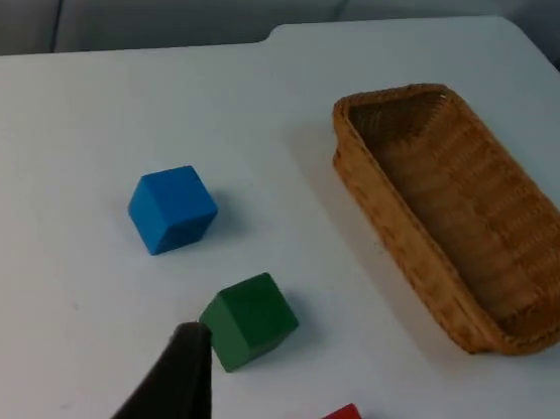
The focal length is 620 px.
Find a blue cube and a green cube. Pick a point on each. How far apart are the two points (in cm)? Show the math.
Blue cube: pixel (172, 210), depth ~ 49.9 cm
Green cube: pixel (249, 320), depth ~ 46.0 cm
Difference in the image plane ~ 10.2 cm
Depth difference = 49.9 - 46.0 = 3.9 cm
Distance = sqrt(difference in the image plane**2 + depth difference**2) = sqrt(10.2**2 + 3.9**2) = 10.9 cm
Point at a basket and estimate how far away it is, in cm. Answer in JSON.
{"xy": [439, 207], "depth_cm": 68.6}
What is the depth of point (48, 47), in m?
0.716
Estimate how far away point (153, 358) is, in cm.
47.0
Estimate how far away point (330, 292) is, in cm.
56.7
